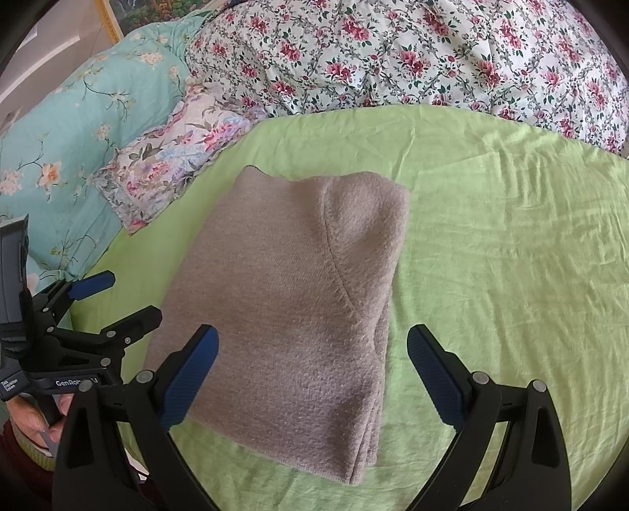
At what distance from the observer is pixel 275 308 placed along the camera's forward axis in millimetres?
179

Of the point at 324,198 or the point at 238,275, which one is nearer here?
the point at 238,275

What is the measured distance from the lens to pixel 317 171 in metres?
0.362

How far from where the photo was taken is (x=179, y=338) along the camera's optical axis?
196mm

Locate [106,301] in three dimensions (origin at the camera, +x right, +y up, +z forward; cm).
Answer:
(-41.8, -8.6, 35.9)

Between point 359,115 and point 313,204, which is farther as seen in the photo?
point 359,115

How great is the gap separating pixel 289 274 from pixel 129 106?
0.637 meters

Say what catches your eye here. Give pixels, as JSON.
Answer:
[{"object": "floral quilt", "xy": [433, 59]}, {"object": "teal pillow", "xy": [79, 126]}]

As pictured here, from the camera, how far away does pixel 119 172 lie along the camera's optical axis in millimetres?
445

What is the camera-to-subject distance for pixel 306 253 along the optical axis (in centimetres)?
20.6

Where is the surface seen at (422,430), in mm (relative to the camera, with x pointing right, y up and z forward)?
(85, -131, 137)

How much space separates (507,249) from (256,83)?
0.618 metres

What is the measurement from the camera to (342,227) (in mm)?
214

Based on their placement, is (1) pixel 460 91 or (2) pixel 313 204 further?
(1) pixel 460 91

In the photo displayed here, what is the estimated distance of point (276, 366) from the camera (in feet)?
0.523

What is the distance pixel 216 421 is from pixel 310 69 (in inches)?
22.38

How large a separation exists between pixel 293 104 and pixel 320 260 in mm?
483

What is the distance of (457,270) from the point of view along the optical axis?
0.209 metres
